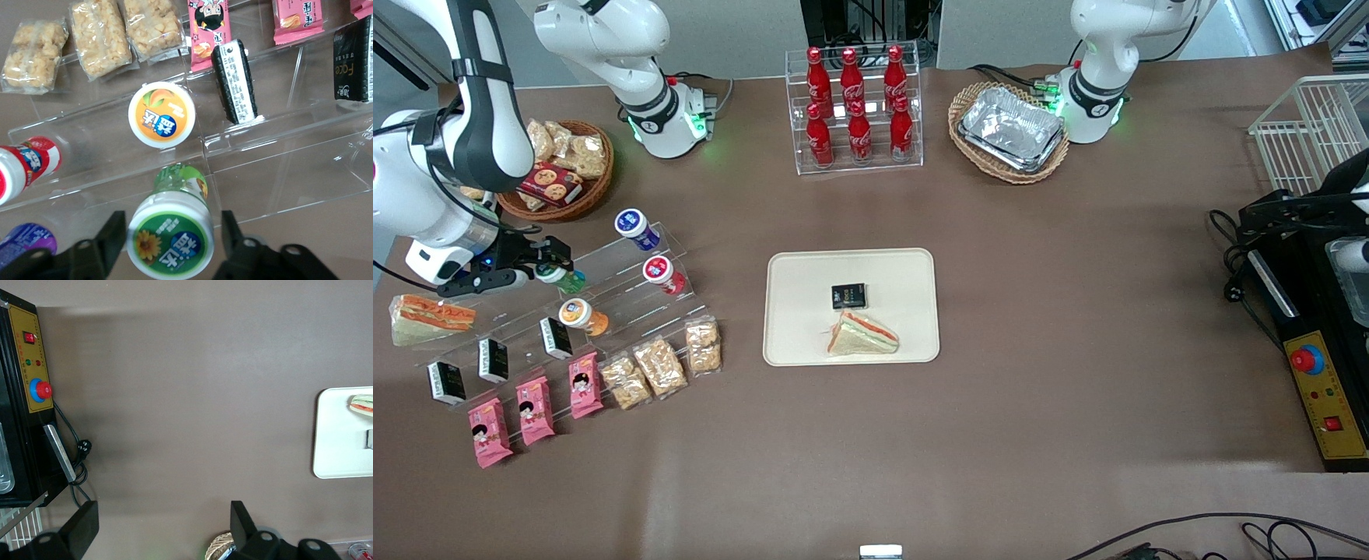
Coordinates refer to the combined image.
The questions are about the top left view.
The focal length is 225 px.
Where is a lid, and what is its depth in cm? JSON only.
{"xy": [171, 225], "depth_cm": 13.2}
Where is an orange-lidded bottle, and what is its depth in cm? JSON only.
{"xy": [161, 115], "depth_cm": 18.1}
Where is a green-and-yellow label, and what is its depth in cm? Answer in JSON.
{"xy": [170, 238], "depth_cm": 13.3}
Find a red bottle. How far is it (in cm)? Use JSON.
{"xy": [29, 166], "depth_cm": 22.2}
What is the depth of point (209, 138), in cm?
35.5
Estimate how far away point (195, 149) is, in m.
0.360
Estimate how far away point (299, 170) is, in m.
0.358
